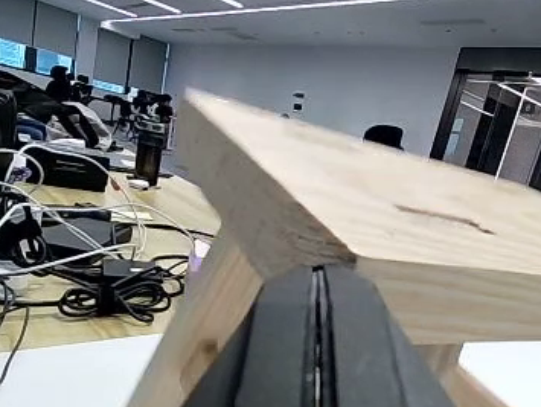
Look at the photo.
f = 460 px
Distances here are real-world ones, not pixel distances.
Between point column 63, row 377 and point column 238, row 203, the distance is 35.5 cm.
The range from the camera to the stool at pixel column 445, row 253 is 11.5 cm.
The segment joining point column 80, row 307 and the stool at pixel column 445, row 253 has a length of 53.7 cm.
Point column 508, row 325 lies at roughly 12.3 cm from the camera.
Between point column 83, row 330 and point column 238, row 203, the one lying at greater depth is point column 83, row 330.
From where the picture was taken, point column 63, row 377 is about 41.7 cm away.
